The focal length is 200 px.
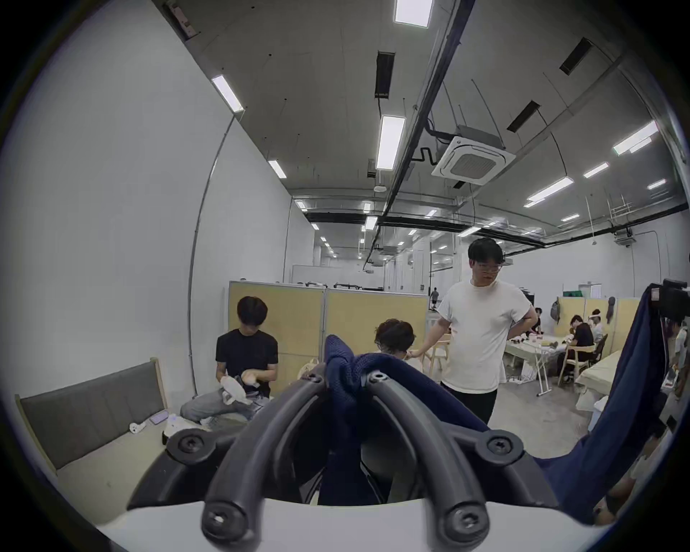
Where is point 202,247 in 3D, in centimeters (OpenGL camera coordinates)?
(-124.2, 26.0, -149.3)

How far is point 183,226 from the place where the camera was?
1.22m

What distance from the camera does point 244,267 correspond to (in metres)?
2.26

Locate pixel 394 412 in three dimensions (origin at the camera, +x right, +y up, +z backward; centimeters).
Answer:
(1.8, -5.1, -6.4)

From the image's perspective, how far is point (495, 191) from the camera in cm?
538.7

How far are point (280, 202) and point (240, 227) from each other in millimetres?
1341

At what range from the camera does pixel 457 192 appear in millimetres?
6397

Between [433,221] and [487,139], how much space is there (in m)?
4.60

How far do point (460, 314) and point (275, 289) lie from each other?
1606 millimetres

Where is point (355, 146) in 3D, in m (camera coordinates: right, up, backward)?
(0.283, 3.583, -4.841)

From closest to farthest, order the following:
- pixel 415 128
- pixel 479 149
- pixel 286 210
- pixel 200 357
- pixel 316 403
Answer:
1. pixel 316 403
2. pixel 200 357
3. pixel 479 149
4. pixel 415 128
5. pixel 286 210

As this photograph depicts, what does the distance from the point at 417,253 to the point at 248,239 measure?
5907 millimetres

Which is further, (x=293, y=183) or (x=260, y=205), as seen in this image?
(x=293, y=183)

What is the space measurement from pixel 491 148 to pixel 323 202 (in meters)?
5.59

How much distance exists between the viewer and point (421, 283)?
22.420 ft

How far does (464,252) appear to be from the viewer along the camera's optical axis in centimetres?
671.9

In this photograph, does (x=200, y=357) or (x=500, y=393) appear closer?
(x=200, y=357)

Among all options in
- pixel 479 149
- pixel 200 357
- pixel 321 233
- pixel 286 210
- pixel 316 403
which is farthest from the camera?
pixel 321 233

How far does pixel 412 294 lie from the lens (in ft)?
6.10

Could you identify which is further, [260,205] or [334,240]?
[334,240]

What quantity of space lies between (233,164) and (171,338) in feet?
5.79

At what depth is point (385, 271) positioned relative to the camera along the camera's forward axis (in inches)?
268.56

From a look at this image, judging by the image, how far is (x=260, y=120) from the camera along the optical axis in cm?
378.5
